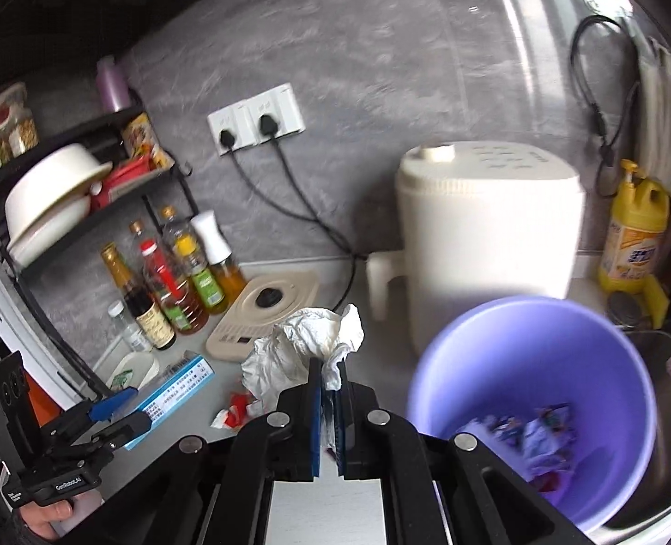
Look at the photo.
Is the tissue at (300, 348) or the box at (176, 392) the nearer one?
tissue
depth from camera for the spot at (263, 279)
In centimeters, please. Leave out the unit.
59.4
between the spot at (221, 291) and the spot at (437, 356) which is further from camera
spot at (221, 291)
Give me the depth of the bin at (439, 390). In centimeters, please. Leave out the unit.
18.8
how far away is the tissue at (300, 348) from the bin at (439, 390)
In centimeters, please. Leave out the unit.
12.5
